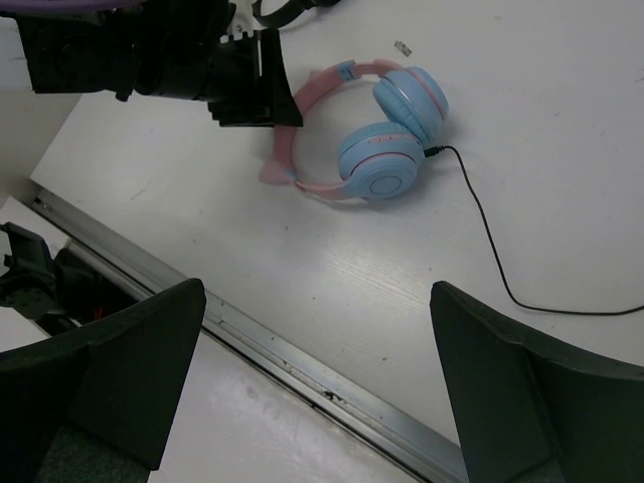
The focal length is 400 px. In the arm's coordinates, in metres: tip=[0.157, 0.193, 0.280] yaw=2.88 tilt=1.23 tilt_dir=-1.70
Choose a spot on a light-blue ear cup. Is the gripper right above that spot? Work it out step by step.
Light-blue ear cup: pixel (380, 156)
Spot straight below the gripper: (425, 343)
Error right in the picture ≈ -0.017 m
Error up in the picture ≈ 0.168 m
Picture right, in the arm's axes = (cos(yaw), sin(yaw)) = (cos(2.88), sin(2.88)) = (-0.966, 0.259)
Picture up, in the arm's axes = (-sin(yaw), cos(yaw)) = (-0.259, -0.966)
Move = error right · picture right + error up · picture up = -0.017 · (-0.966, 0.259) + 0.168 · (-0.259, -0.966) = (-0.027, -0.167) m
Target = tip + move = (0.157, 0.193) + (-0.027, -0.167) = (0.130, 0.026) m
Distance to move = √((-0.027)² + (-0.167)²) = 0.169 m
Lined up (within 0.02 m)? 0.169 ≥ 0.02, so no
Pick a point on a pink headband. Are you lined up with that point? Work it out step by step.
Pink headband: pixel (278, 171)
Spot straight below the gripper: (425, 343)
Error right in the picture ≈ -0.167 m
Error up in the picture ≈ 0.216 m
Picture right, in the arm's axes = (cos(yaw), sin(yaw)) = (cos(2.88), sin(2.88)) = (-0.966, 0.259)
Picture up, in the arm's axes = (-sin(yaw), cos(yaw)) = (-0.259, -0.966)
Move = error right · picture right + error up · picture up = -0.167 · (-0.966, 0.259) + 0.216 · (-0.259, -0.966) = (0.105, -0.252) m
Target = tip + move = (0.157, 0.193) + (0.105, -0.252) = (0.262, -0.059) m
Distance to move = √(0.105² + (-0.252)²) = 0.273 m
Lined up (within 0.02 m)? 0.273 ≥ 0.02, so no
